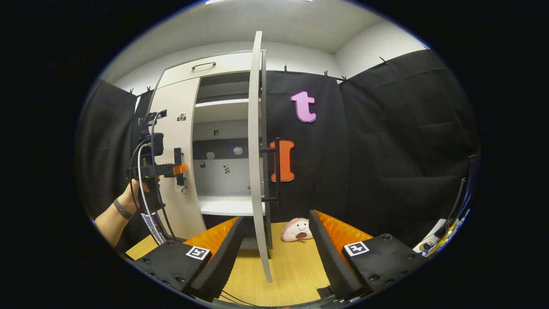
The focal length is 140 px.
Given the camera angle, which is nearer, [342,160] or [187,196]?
[187,196]

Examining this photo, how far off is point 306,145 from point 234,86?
0.310m

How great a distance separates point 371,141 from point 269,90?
0.412m

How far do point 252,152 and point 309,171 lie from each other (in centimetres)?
39.3

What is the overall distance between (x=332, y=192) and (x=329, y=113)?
33.5cm

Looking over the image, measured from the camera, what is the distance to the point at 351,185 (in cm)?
45.5

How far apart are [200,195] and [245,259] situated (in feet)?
0.794

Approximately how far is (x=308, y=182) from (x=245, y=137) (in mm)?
275

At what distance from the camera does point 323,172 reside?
1.530ft

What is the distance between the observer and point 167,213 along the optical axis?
222mm

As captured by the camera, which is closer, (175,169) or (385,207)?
(175,169)

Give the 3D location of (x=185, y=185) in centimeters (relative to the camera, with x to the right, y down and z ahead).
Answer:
(-17.8, 6.2, 22.3)

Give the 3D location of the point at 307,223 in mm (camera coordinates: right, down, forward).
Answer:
(94, 215, 348)

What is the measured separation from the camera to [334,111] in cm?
45.6

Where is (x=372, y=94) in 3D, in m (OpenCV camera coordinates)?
(0.330, -0.242, 0.328)

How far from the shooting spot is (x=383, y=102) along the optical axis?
0.300 metres

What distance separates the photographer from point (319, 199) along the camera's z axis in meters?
0.471

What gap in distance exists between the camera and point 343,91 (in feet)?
1.448

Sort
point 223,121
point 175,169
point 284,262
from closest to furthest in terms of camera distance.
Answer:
point 175,169 → point 284,262 → point 223,121

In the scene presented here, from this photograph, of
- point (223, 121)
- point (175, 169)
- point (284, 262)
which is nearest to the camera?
point (175, 169)

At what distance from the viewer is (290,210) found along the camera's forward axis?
1.550ft

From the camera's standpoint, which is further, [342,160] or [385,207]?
[342,160]

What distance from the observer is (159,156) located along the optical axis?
0.214m
